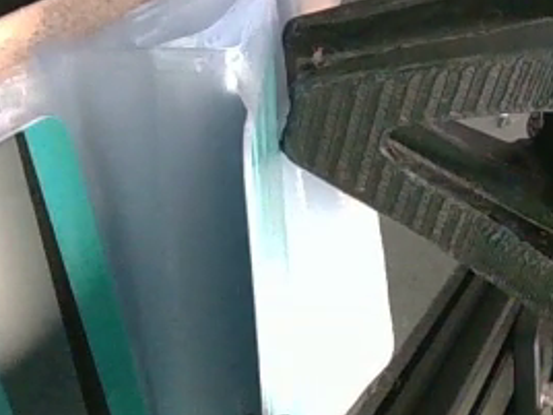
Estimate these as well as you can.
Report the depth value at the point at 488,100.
11.8 centimeters from the camera.
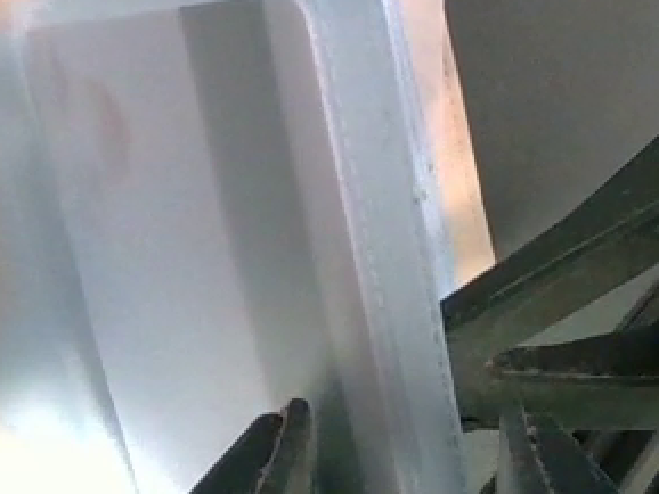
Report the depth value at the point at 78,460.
12.7 centimeters from the camera.
